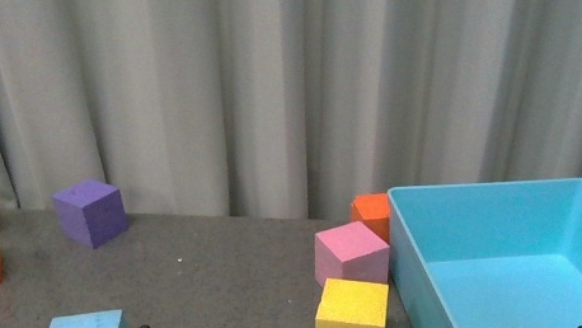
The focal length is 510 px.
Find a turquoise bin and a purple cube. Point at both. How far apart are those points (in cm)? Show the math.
Turquoise bin: at (503, 265), depth: about 60.2 cm
Purple cube: at (90, 212), depth: about 62.1 cm
Difference in the image plane: about 50.5 cm
Depth difference = 62.1 - 60.2 = 1.9 cm
Total distance = sqrt(difference in the image plane^2 + depth difference^2) = sqrt(50.5^2 + 1.9^2) = 50.5 cm
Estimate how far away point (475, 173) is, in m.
0.673
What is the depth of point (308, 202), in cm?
74.5
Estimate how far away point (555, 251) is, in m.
0.619
